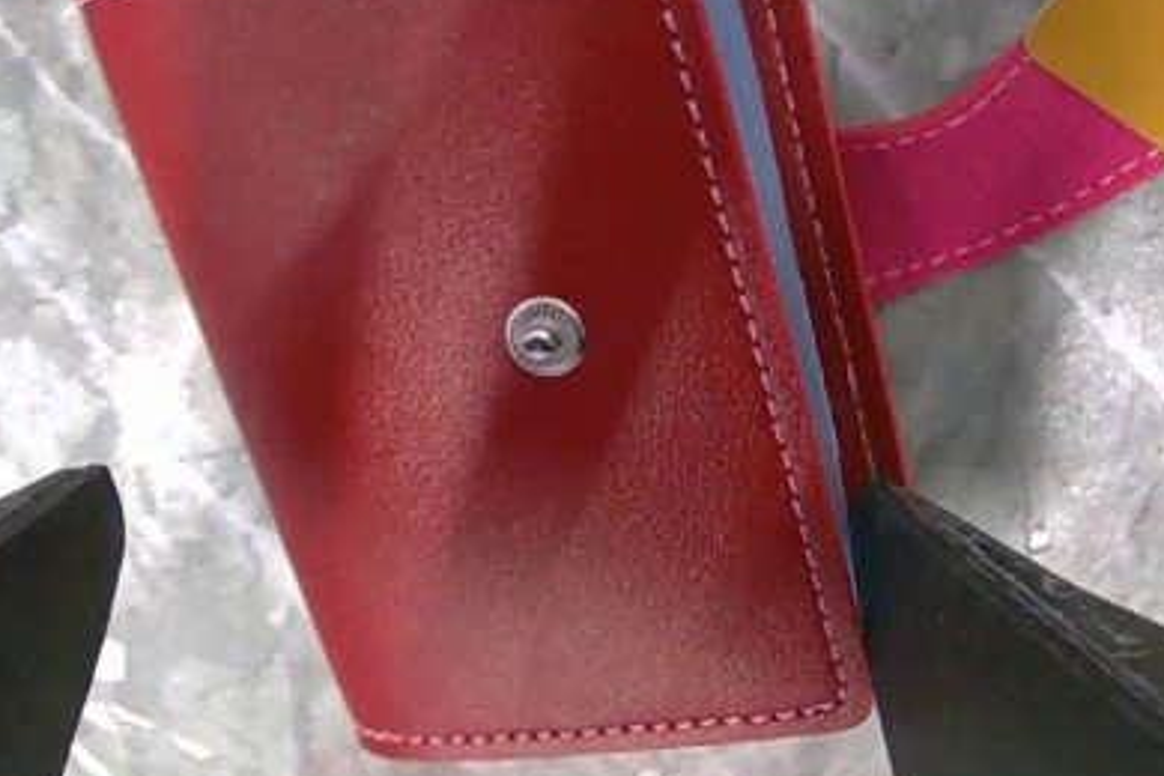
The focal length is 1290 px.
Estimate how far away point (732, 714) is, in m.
0.15
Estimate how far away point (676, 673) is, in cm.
14.7
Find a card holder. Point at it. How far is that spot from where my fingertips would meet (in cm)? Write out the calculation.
Where the fingertips would meet: at (481, 502), depth ≈ 14.9 cm
Card holder: at (487, 162), depth ≈ 13.1 cm
Forward = object depth − fingertip depth = 13.1 − 14.9 = -1.8 cm
Right of the fingertips ≈ 0.1 cm
Down from the fingertips ≈ -3.6 cm
Distance = √(forward² + right² + down²) = √((-1.8)² + 0.1² + (-3.6)²) = 4.0 cm
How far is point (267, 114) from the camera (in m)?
0.14
